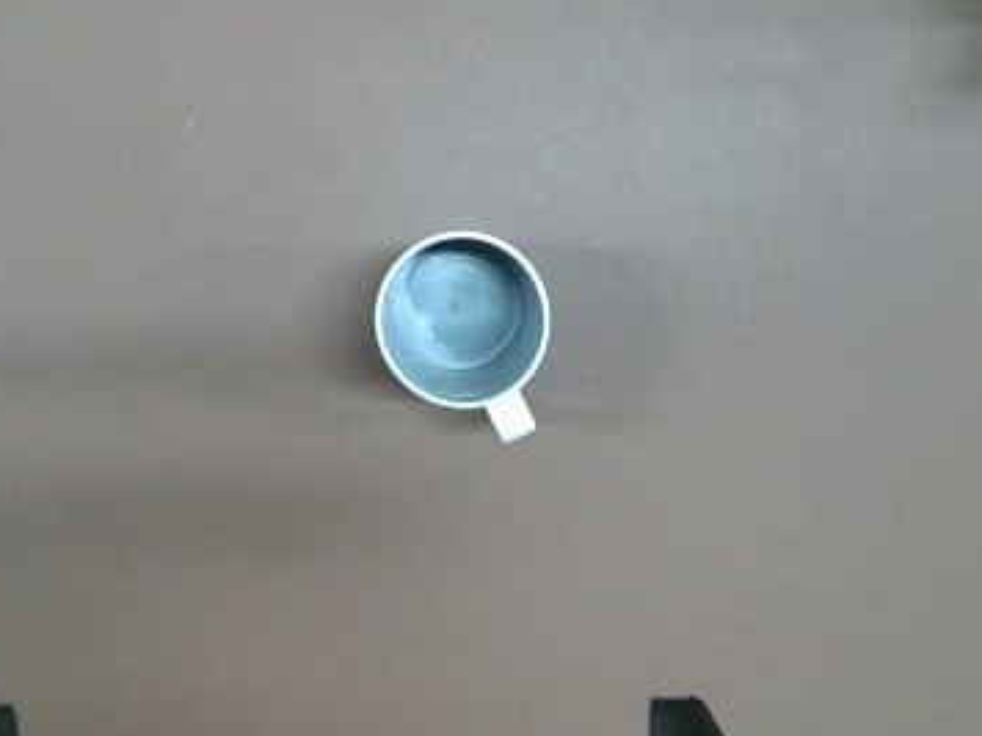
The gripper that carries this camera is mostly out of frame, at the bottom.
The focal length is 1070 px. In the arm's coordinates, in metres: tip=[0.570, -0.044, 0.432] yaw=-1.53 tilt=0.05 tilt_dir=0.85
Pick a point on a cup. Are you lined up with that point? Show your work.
Cup: at (462, 318)
Spot straight below the gripper: (409, 380)
Gap right in the image ≈ 0.028 m
Gap up in the image ≈ 0.030 m
Image right, in the arm's axes = (cos(yaw), sin(yaw)) = (cos(-1.53), sin(-1.53)) = (0.041, -0.999)
Image up, in the arm's axes = (-sin(yaw), cos(yaw)) = (0.999, 0.041)
Move = gap right × image right + gap up × image up = 0.028 × (0.041, -0.999) + 0.030 × (0.999, 0.041) = (0.031, -0.027) m
Goal = tip + move = (0.570, -0.044) + (0.031, -0.027) = (0.601, -0.071) m
Distance to move = √(0.031² + (-0.027)²) = 0.041 m
Lined up (within 0.02 m)? 0.041 ≥ 0.02, so no
